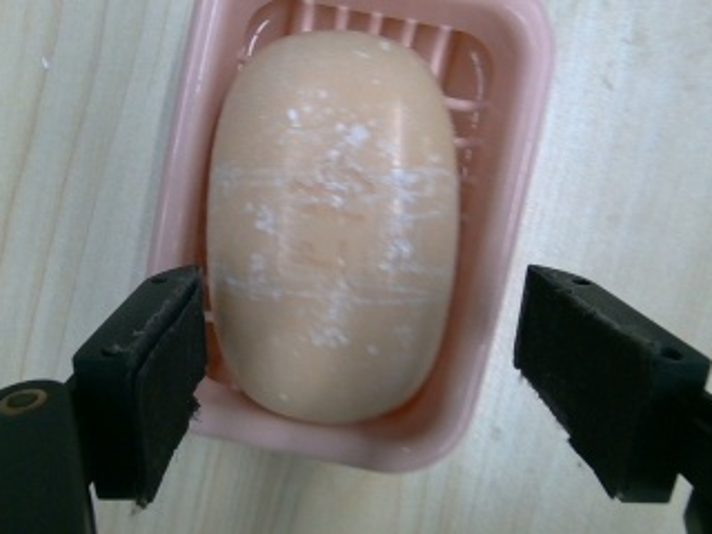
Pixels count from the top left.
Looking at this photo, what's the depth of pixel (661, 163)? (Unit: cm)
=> About 14.8 cm.
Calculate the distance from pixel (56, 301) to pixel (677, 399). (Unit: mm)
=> About 157 mm.
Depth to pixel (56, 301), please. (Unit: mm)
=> About 144 mm.
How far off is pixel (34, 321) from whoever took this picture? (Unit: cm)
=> About 14.5 cm.
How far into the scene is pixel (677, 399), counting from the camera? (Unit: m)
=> About 0.070 m.
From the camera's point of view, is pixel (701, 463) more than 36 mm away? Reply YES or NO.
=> YES.
